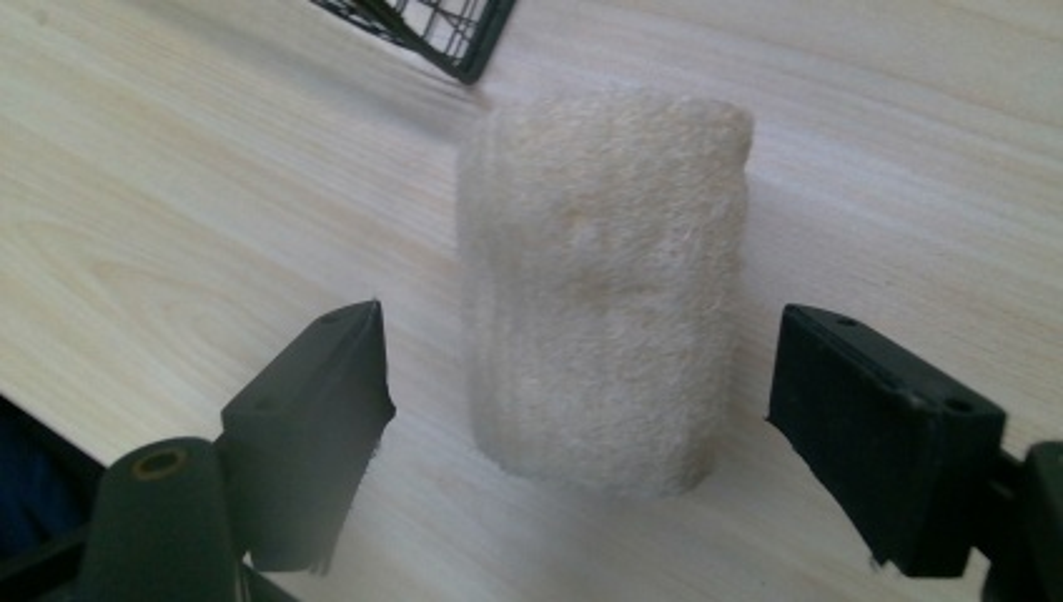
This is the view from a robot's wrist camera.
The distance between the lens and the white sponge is 4 inches.
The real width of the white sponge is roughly 2 inches.
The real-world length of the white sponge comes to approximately 3 inches.
